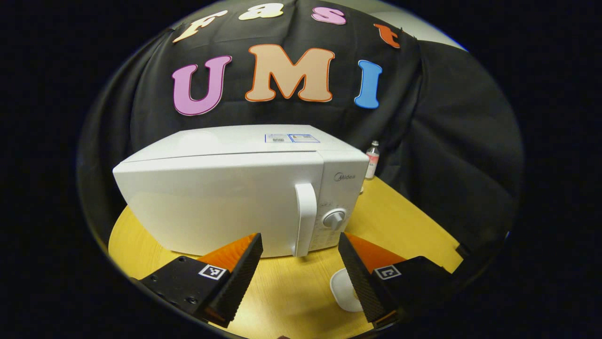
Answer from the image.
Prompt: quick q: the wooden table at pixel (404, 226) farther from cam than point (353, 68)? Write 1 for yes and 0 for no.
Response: 0

